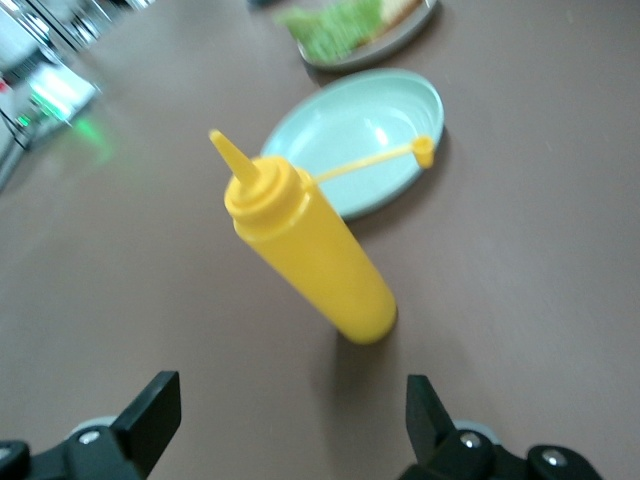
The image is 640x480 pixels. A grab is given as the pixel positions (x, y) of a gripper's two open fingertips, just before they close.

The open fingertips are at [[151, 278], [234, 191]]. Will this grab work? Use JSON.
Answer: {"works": false, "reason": "finger_hits_object"}

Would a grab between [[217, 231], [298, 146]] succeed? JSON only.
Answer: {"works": true}

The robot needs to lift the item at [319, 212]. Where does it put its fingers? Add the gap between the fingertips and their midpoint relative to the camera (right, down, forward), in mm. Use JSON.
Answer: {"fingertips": [[223, 244], [298, 138]], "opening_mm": 65, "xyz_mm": [-28, -25, 181]}

